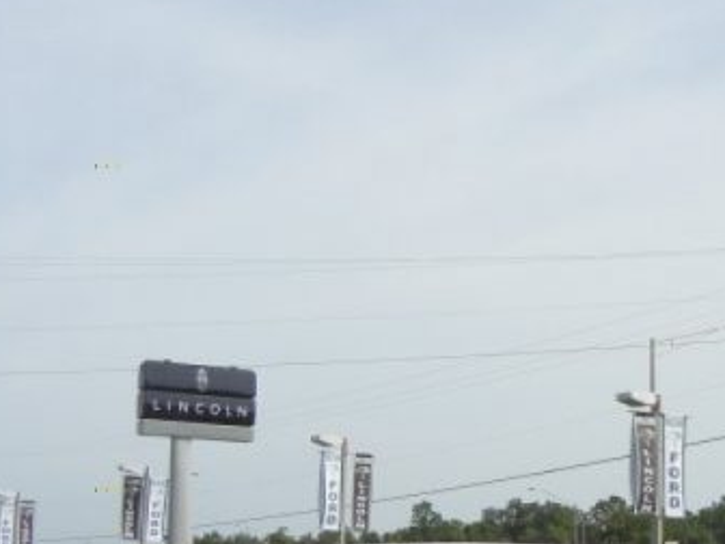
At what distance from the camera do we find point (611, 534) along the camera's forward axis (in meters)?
62.9

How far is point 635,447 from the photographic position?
1246 inches

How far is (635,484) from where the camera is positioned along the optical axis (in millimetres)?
31065

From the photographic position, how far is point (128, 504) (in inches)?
1998

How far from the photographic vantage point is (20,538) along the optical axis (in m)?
68.6

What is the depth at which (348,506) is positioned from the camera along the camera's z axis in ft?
106

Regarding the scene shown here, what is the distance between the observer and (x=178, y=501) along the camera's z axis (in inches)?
1170
